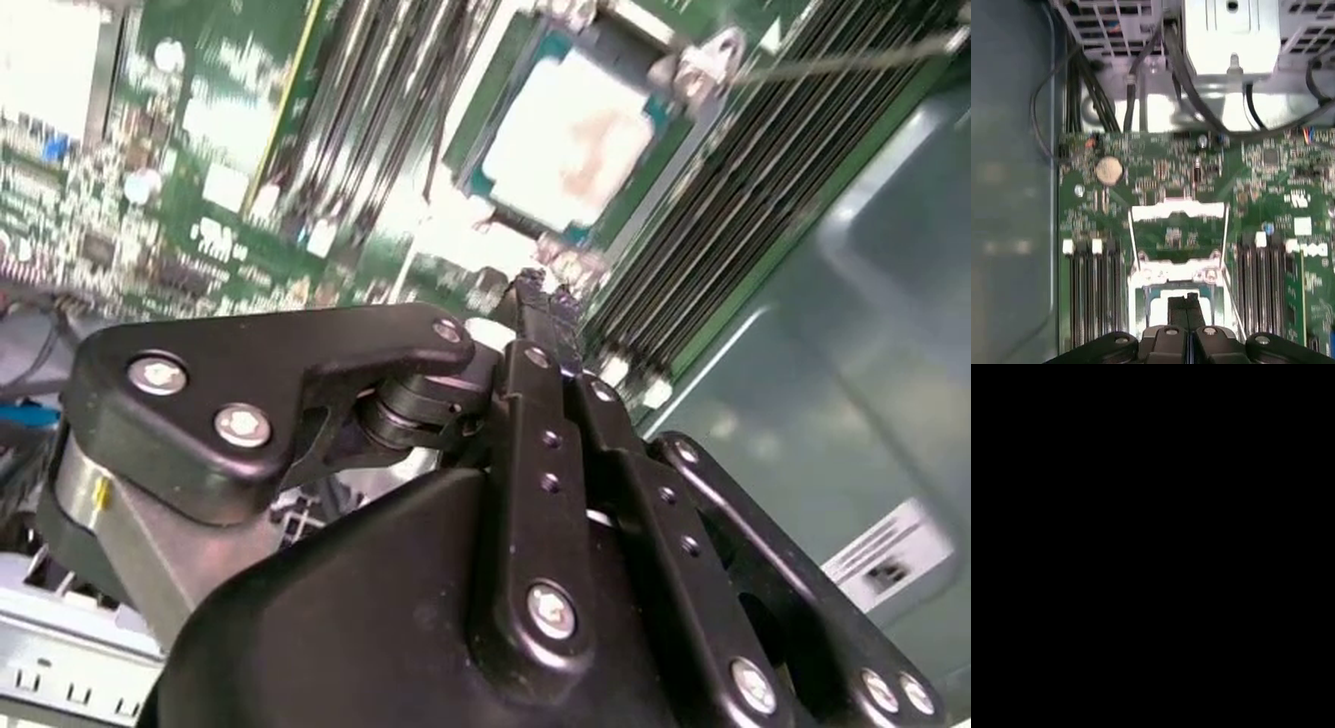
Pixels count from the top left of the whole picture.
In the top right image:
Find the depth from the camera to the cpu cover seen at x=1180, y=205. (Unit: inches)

It's about 8.9 in away.

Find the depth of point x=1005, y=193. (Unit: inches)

It's about 6.4 in away.

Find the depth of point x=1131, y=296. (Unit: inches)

It's about 8.8 in away.

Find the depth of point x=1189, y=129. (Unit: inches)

It's about 9.6 in away.

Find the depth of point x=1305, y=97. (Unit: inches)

It's about 9.5 in away.

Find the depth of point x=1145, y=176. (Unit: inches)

It's about 9.1 in away.

